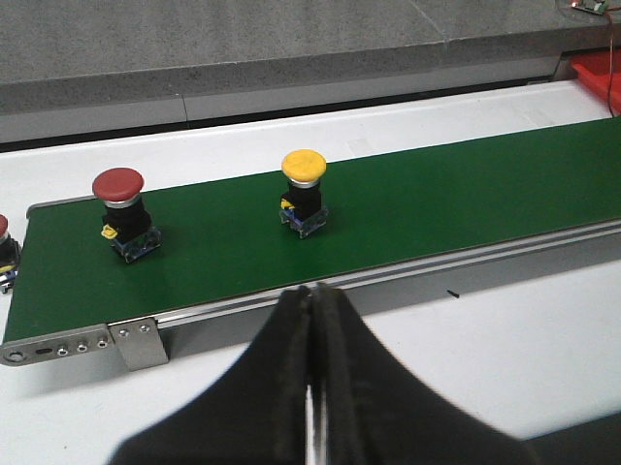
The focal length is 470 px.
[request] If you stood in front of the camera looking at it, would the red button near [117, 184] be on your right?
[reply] yes
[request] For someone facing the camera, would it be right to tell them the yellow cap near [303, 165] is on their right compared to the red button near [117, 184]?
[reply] no
